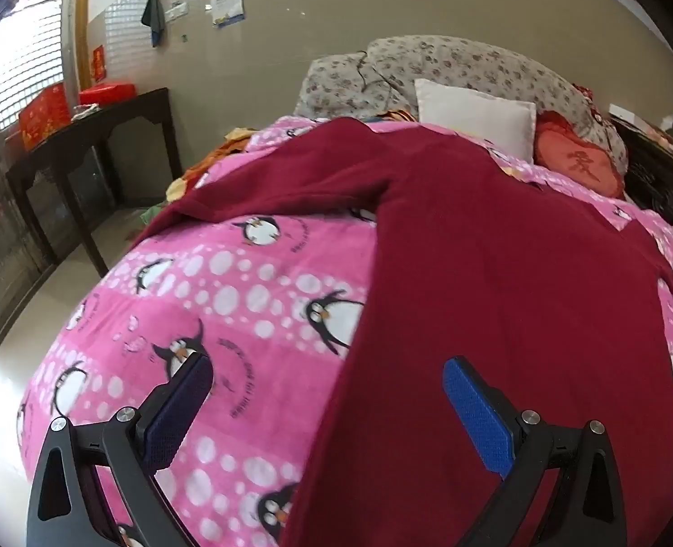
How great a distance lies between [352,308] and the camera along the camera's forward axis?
200 millimetres

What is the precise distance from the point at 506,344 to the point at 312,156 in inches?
10.23

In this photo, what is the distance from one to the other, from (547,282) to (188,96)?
171.1cm

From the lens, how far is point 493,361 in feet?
0.523

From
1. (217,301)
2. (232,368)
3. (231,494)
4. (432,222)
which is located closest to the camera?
(231,494)

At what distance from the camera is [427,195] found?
0.255m

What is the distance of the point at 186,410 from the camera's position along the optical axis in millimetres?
78

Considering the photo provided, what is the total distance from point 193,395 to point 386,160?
27.2 centimetres

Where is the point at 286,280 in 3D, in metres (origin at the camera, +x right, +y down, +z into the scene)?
(-0.038, 0.005, 0.210)

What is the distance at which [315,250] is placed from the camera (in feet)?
0.769

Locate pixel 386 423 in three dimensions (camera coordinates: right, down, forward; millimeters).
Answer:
(29, 84, 139)

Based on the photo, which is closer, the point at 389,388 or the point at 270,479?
the point at 270,479

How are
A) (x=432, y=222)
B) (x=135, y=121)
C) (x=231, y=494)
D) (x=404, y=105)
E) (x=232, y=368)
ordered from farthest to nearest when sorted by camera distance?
(x=135, y=121)
(x=404, y=105)
(x=432, y=222)
(x=232, y=368)
(x=231, y=494)

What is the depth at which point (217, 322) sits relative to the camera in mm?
179

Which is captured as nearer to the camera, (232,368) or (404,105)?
(232,368)

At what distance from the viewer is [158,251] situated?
26.3cm

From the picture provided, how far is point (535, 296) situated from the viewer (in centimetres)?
19.2

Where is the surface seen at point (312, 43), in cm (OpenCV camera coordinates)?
(-9.5, -101.0, 90.9)

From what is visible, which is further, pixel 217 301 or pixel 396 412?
pixel 217 301

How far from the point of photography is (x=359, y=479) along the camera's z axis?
116 mm

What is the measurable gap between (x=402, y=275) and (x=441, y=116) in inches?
27.78

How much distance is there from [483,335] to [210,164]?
57.9 cm

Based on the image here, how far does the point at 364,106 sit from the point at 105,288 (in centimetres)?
85.7
